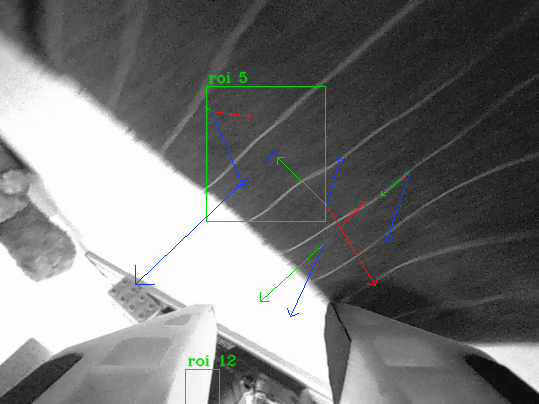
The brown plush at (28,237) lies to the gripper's left.
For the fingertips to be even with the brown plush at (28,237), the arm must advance twenty-three centimetres.
